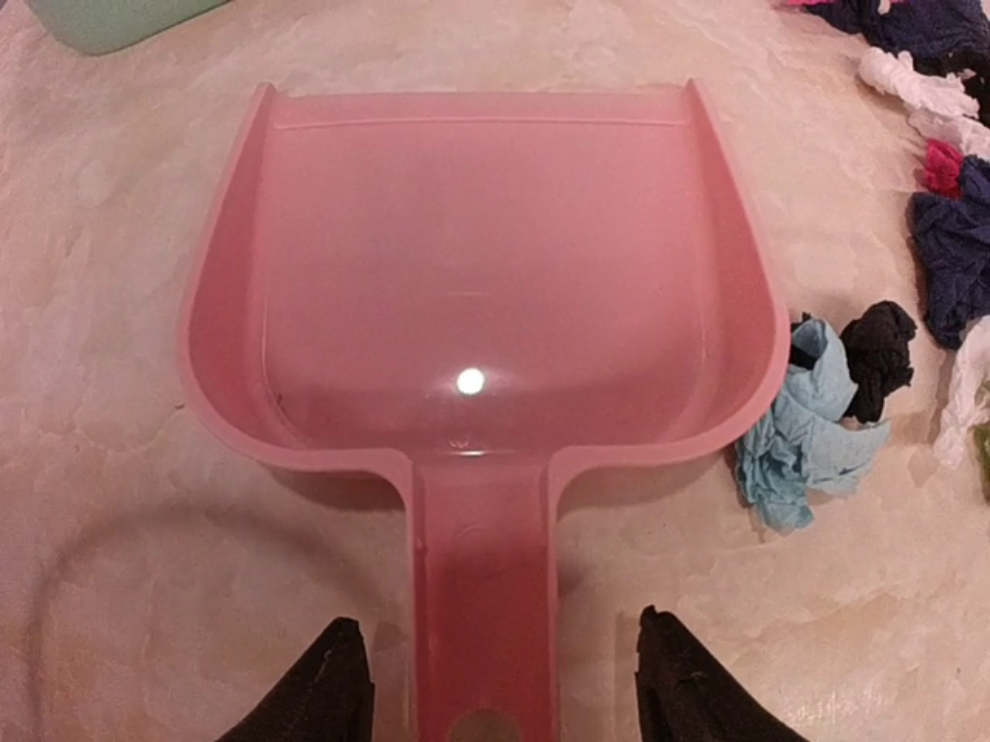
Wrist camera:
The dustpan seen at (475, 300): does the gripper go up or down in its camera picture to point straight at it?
up
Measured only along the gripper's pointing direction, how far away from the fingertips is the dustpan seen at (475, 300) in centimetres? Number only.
7.0
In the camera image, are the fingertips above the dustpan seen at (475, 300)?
no
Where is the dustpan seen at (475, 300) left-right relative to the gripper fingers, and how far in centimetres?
left by 0.6
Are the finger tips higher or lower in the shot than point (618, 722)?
higher
